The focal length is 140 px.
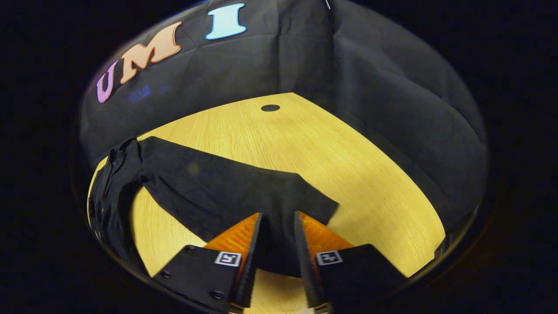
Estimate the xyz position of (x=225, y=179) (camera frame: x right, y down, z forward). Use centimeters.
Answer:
(-6.8, 1.3, 18.7)

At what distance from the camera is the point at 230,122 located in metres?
0.323

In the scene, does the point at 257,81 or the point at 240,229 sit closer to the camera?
the point at 240,229

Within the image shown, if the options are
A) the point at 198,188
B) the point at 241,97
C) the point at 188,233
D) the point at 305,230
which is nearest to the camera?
the point at 305,230

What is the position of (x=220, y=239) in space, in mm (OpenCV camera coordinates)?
(-40, 56, 88)

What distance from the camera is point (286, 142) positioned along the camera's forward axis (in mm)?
238

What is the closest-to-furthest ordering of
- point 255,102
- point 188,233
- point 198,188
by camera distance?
1. point 188,233
2. point 198,188
3. point 255,102

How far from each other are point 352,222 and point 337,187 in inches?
2.10

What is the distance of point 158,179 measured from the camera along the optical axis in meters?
0.191

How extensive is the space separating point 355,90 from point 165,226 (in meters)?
0.775

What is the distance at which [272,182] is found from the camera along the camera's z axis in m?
0.178

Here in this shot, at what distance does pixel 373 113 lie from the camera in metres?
0.464

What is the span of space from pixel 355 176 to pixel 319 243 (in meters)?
0.127

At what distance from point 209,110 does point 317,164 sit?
1.455ft

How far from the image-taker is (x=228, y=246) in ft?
0.262

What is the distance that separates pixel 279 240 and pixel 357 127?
26.39 inches

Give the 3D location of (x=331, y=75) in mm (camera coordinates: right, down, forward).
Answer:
(247, -485, 475)

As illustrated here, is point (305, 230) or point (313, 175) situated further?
point (313, 175)

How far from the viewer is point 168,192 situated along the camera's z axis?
0.172m

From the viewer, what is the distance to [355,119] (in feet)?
1.850

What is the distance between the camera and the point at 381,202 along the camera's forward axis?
0.138 metres

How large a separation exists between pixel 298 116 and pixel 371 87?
0.426 metres

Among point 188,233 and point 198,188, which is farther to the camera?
point 198,188
